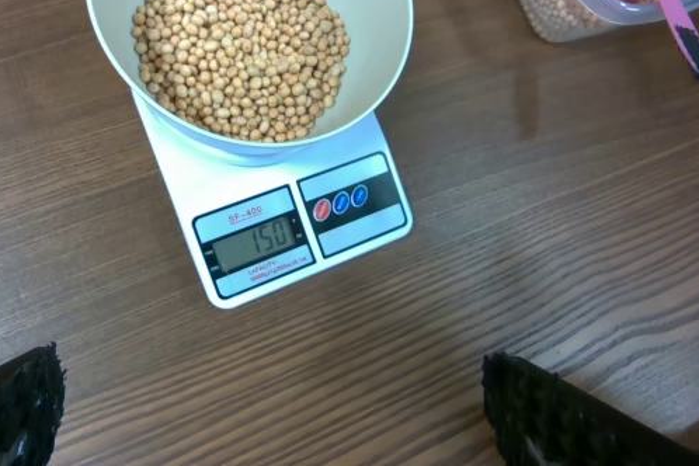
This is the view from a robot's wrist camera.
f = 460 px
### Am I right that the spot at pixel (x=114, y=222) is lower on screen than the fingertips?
No.

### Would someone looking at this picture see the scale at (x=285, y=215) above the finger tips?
Yes.

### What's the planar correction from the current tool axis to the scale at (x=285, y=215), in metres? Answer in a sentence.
The sideways and vertical offset from the gripper's axis to the scale at (x=285, y=215) is 0.001m to the right and 0.061m down.

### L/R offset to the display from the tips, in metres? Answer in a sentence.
Seen from the wrist camera, the display is offset from the fingertips by 0.014m to the left.

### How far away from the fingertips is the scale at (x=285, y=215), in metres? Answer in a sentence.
The straight-line distance between the gripper tips and the scale is 0.208m.

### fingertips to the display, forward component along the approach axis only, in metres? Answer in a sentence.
Only counting the approach direction, the display is forward of the fingertip plane by 0.188m.

